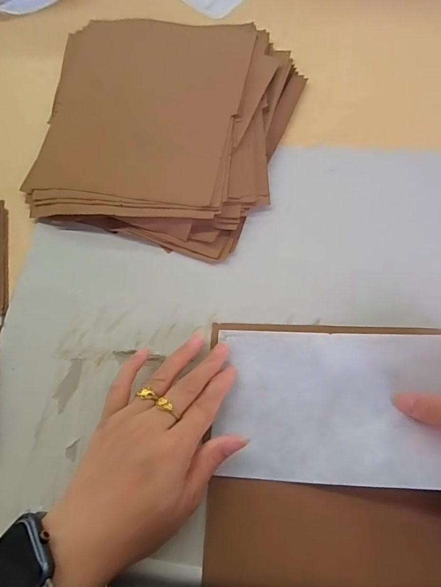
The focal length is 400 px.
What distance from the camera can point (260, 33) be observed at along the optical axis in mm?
437

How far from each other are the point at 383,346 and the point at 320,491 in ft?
0.382

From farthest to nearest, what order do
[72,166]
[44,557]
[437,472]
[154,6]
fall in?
[154,6] → [72,166] → [437,472] → [44,557]

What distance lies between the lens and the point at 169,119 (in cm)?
39.5

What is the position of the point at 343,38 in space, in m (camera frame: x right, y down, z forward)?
(0.137, -0.284, 0.447)

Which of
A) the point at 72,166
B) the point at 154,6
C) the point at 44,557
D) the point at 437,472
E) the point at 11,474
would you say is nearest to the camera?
the point at 44,557

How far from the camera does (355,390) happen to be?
0.305 meters

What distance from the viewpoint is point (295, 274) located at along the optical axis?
0.350m

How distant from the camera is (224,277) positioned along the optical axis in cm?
35.3

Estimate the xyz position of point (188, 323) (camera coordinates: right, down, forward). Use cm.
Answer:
(-2.7, 2.6, 34.3)

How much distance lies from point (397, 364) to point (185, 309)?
17.4cm

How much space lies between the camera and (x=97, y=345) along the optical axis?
1.106 feet

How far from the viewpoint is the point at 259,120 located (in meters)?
0.392

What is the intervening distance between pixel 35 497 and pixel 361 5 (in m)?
0.590

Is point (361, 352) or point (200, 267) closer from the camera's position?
point (361, 352)

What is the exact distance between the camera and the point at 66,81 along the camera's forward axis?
0.427 metres

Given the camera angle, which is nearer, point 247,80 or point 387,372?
point 387,372

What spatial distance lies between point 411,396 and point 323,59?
36.1 centimetres

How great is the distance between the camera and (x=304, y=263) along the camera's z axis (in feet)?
1.155

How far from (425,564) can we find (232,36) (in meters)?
0.507

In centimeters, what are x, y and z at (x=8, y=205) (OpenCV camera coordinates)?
(-20.7, -8.7, 39.4)

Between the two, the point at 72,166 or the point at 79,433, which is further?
the point at 72,166

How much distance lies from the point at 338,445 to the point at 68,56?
0.472 meters
